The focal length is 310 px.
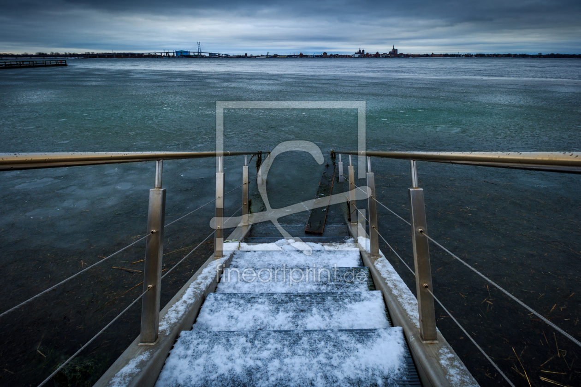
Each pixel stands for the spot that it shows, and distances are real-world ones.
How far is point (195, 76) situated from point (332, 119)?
31.1m

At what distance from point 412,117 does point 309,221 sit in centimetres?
1008

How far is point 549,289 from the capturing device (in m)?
3.04

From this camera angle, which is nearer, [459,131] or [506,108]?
[459,131]

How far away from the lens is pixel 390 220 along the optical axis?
4.66m

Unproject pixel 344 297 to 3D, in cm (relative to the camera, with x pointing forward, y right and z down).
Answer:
(216, 37, 72)

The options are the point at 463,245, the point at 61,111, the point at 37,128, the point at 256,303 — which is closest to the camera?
the point at 256,303

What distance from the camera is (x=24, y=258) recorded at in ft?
11.5

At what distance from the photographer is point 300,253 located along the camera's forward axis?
3117 millimetres

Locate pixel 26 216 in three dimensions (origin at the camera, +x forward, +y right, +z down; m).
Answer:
(4.46, -3.77, 0.33)

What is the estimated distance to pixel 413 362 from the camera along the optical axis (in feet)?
4.99

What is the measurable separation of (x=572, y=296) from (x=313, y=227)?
285cm

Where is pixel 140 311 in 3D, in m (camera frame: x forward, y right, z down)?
(2.81, -1.35, 1.06)

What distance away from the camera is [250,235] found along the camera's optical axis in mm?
4547

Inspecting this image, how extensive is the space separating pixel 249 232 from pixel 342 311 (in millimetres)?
2720

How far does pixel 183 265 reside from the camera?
11.6ft

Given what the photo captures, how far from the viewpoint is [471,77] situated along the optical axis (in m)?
36.2

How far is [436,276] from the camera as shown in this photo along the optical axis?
329cm

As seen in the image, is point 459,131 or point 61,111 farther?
point 61,111

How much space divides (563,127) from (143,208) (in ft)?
43.4

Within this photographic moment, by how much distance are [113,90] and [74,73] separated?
1019 inches

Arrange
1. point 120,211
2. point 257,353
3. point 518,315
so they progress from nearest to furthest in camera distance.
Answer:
point 257,353, point 518,315, point 120,211

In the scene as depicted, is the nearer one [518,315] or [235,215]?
[518,315]
